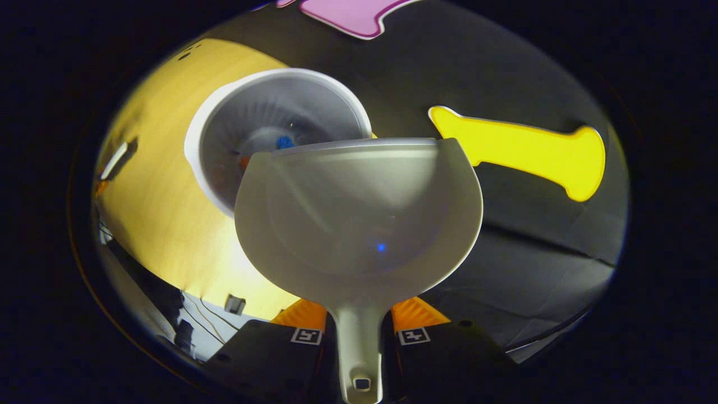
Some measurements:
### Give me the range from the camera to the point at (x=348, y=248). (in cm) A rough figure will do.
15 centimetres

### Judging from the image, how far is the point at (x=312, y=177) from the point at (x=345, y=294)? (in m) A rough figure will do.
0.12 metres

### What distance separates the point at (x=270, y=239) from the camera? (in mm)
137 millimetres

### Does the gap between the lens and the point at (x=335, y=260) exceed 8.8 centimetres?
yes

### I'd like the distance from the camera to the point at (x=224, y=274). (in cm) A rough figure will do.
34 centimetres

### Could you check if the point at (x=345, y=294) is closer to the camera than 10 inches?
yes

